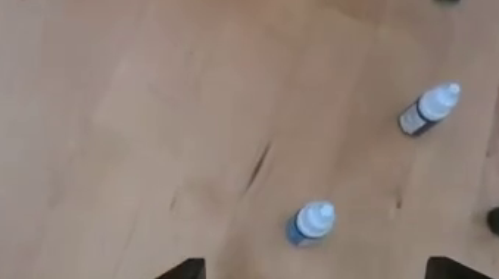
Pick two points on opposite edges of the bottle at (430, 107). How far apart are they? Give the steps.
Physical size ≈ 4.4 cm
Endpoints: (401, 129), (460, 87)
Apparent size = √((460 − 401)² + (129 − 87)²) = 72 px
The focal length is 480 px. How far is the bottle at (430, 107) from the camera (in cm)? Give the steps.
Distance from the camera = focal length × physical size ÷ apparent size = 480 × 4.4 ÷ 72 = 29.3 cm
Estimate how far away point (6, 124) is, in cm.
25.6
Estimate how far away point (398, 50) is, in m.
0.317
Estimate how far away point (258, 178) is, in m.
0.277
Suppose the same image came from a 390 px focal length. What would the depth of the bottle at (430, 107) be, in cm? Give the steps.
Distance from the camera = focal length × physical size ÷ apparent size = 390 × 4.4 ÷ 72 = 23.8 cm
